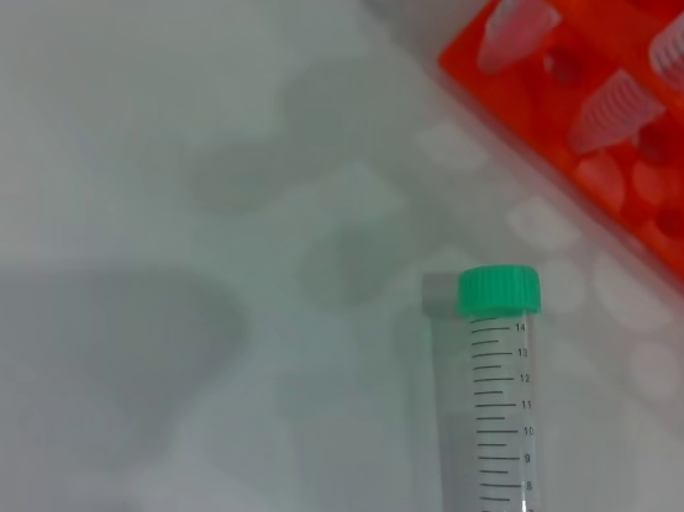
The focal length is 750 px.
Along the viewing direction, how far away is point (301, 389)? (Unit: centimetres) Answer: 19.1 cm
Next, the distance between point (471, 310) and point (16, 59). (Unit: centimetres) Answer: 13.2 cm
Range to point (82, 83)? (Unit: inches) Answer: 7.7 in
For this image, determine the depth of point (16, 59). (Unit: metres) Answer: 0.193 m
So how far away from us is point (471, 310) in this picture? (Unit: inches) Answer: 7.5 in
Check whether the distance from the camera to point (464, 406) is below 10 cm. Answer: no
